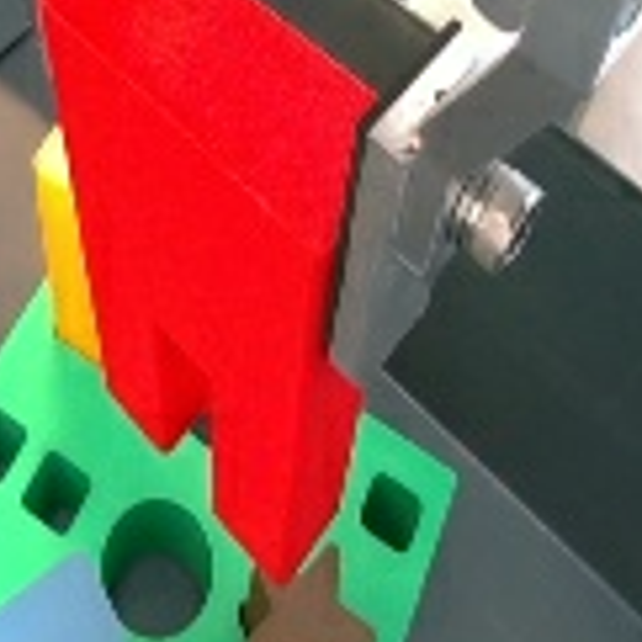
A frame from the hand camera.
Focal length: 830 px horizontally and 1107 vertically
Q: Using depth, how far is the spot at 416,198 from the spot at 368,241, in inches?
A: 0.4 inches
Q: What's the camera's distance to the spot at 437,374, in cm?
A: 49.1 centimetres
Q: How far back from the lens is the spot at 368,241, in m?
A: 0.121 metres
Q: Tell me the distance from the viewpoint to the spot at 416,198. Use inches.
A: 4.5 inches
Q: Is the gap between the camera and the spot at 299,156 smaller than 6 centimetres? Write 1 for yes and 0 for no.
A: 0
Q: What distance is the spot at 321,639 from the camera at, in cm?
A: 33.3 centimetres
